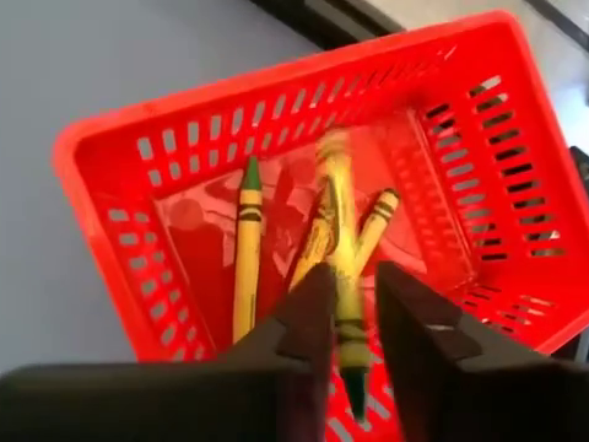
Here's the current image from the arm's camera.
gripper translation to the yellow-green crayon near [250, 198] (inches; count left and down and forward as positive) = [1.3, -0.5, 1.8]
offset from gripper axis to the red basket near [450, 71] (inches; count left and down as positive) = [-1.8, -2.2]
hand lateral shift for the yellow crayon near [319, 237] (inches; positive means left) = 0.3
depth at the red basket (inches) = 6.4
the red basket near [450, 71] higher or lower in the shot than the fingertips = higher
